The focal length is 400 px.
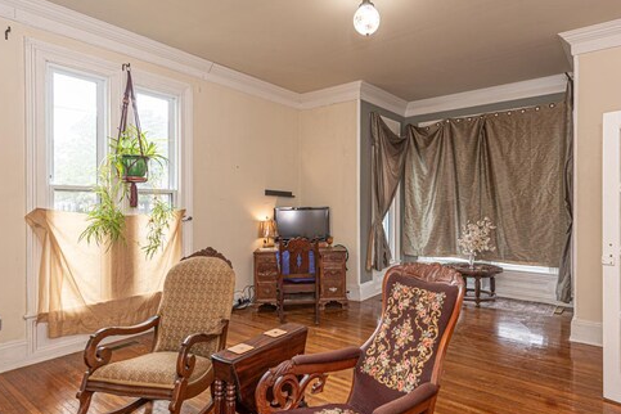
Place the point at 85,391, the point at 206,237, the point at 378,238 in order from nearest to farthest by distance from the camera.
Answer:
the point at 85,391
the point at 206,237
the point at 378,238

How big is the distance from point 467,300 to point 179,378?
4.37 metres

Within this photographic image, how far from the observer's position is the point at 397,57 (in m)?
4.57

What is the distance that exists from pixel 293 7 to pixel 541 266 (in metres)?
4.55

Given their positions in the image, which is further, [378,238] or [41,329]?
[378,238]

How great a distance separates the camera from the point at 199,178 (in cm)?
485

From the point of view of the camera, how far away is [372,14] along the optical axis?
10.1 feet

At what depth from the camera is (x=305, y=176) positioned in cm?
621

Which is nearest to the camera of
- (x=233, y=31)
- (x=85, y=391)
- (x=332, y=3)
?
(x=85, y=391)

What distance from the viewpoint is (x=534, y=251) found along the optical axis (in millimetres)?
5185

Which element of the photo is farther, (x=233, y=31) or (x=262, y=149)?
(x=262, y=149)

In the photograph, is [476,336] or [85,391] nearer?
[85,391]

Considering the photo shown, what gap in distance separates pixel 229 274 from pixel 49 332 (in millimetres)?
1976

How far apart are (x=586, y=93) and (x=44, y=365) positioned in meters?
5.55

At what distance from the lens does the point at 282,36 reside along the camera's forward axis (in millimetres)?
4089

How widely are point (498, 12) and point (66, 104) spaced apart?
13.2ft

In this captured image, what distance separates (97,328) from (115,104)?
2.17m

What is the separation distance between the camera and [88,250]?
149 inches

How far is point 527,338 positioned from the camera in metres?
3.90

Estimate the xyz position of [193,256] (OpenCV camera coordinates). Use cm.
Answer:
(-88, 38, 304)

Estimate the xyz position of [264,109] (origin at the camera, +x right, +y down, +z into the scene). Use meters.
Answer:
(-0.65, -1.38, 5.71)

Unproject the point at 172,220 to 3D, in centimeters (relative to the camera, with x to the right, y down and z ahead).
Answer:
(-152, 15, 449)

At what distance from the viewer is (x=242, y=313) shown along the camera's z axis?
507cm
